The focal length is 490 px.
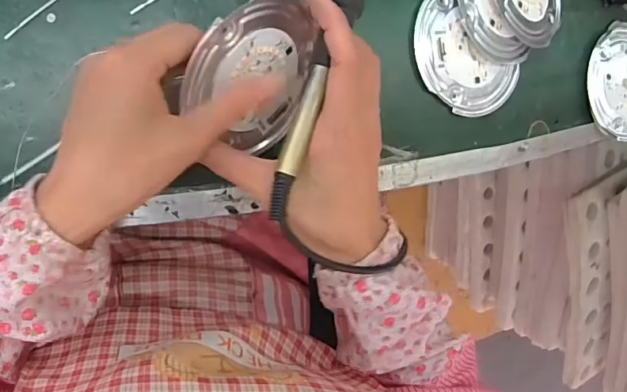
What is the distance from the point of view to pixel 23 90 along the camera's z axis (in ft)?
0.871

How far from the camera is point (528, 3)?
360 mm

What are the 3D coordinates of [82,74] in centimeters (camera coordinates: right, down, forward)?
(-11.1, -5.7, 21.2)

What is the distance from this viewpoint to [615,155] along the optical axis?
27.29 inches

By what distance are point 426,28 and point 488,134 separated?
4.08 inches

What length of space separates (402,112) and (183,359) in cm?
22.5

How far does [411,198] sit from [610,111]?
887 millimetres

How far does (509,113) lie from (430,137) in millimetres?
87

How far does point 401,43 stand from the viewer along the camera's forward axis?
342 millimetres

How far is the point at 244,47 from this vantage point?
25.4 cm

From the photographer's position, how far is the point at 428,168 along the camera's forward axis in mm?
368

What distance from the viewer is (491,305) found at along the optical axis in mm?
1033

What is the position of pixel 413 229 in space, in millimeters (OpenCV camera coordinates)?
(269, 94, 1294)

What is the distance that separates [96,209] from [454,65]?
0.906ft

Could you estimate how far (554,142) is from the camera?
0.399 metres

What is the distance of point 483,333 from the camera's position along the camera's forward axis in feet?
4.965

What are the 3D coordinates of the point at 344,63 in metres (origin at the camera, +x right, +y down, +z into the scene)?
(0.017, -0.068, 0.246)
